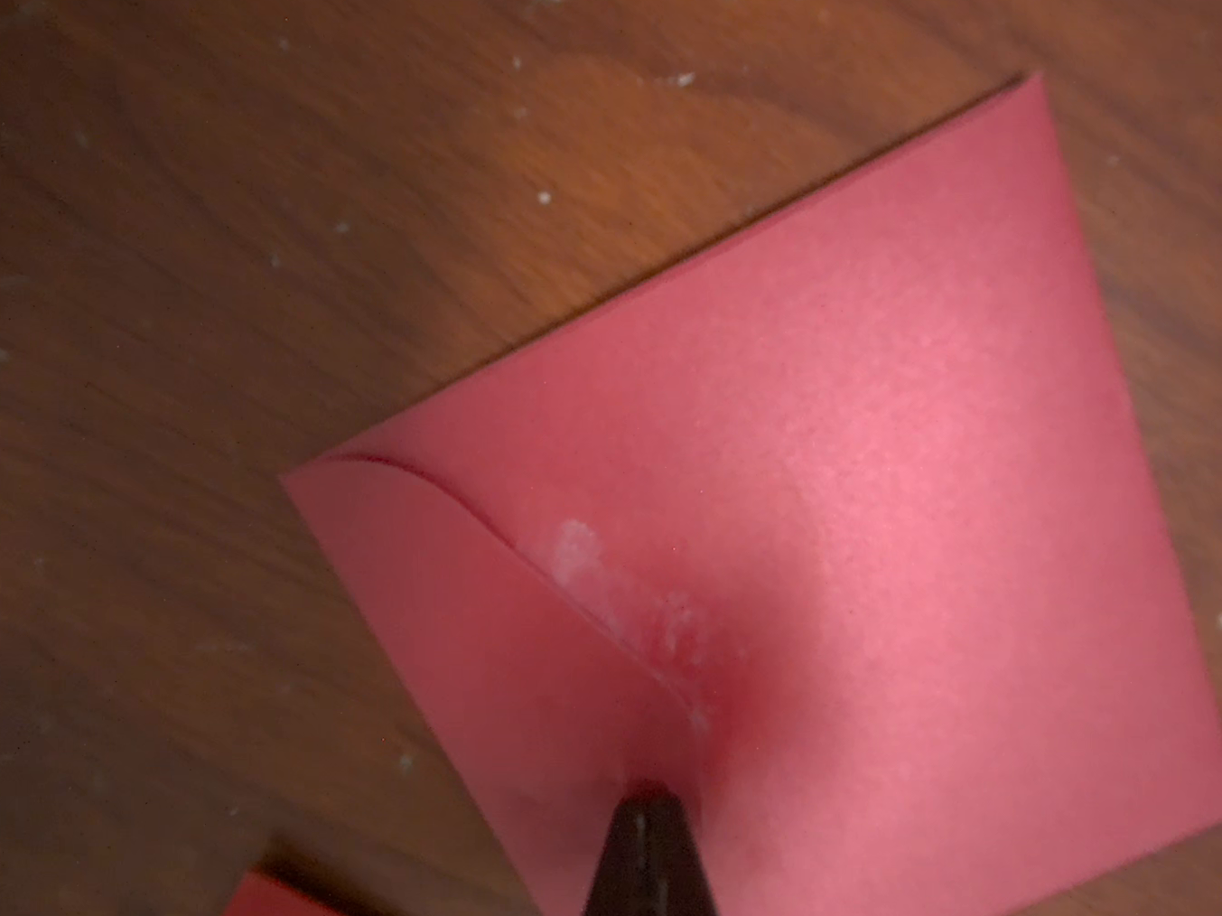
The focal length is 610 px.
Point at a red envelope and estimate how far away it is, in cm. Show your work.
Position in the image: (880, 477)
Opposite edges: (468, 788), (1140, 442)
Span in the image = √((1140 - 468)² + (788 - 442)²) = 756 px
Actual span ≈ 11.0 cm
Distance = focal length · actual span / span in the image = 610 · 11.0 / 756 = 8.9 cm
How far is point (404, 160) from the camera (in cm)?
7.9
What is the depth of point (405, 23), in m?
0.076
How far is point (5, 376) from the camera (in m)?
0.084
